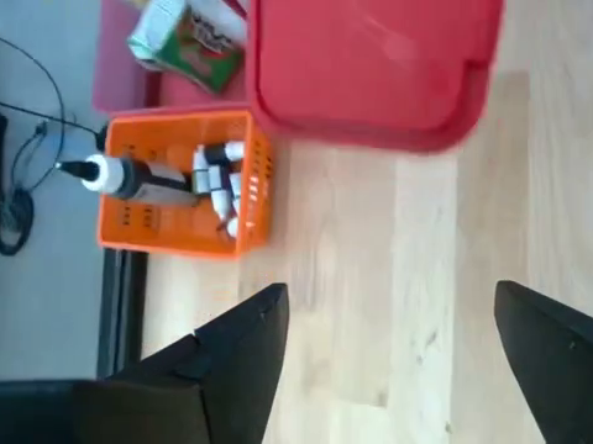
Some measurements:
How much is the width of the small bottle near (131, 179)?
The small bottle near (131, 179): about 3.2 cm.
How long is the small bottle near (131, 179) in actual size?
Probably 10.2 cm.
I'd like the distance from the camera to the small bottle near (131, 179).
It's roughly 30.5 cm from the lens.
